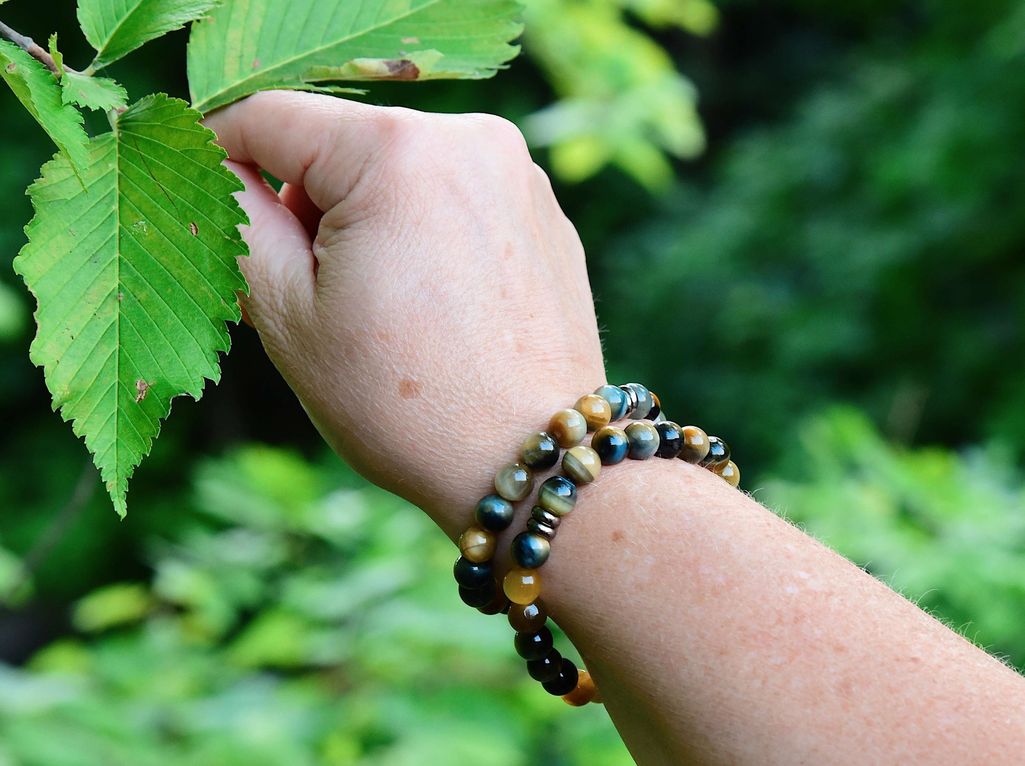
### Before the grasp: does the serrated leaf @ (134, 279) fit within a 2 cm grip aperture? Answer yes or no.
no

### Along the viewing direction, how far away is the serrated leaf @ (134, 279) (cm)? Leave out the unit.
27.3

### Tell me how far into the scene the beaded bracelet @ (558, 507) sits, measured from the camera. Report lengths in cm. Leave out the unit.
29.7

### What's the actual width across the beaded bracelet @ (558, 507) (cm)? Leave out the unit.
6.0

